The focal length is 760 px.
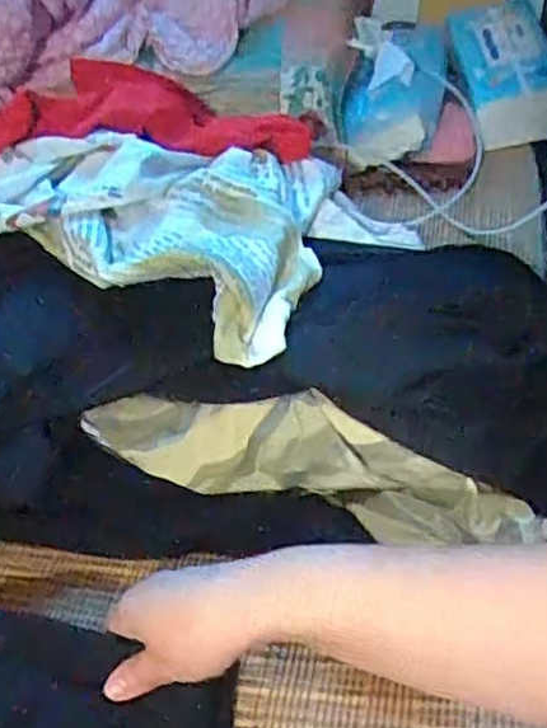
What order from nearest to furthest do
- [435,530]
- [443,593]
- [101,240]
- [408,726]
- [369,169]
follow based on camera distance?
[443,593], [408,726], [435,530], [101,240], [369,169]

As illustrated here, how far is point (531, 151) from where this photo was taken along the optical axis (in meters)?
0.847

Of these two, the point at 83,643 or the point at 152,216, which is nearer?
the point at 83,643

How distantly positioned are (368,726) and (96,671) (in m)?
0.152

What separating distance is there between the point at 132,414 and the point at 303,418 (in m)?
0.125

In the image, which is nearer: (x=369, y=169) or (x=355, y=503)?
(x=355, y=503)

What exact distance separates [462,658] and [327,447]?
0.162m

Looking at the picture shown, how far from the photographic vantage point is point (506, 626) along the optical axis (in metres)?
0.324

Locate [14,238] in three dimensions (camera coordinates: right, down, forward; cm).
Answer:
(-21.2, -10.2, 62.0)

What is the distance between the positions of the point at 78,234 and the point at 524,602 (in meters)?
0.417

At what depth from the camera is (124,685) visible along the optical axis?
15.95 inches

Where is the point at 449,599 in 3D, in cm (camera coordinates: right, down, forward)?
(7.8, 10.5, 33.8)

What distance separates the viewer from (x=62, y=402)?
1.758 feet

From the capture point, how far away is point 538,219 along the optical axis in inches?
26.64

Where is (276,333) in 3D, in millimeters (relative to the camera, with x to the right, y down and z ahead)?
(1, -18, 478)

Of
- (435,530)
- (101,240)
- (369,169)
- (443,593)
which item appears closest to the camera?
(443,593)

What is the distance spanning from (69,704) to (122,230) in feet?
1.134

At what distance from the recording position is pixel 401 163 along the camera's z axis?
32.11 inches

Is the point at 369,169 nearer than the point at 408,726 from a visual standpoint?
No

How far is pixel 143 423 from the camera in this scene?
510 mm

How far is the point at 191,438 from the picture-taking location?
47.8 centimetres

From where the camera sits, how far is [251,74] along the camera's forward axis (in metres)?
0.821

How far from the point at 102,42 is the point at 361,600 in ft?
2.352
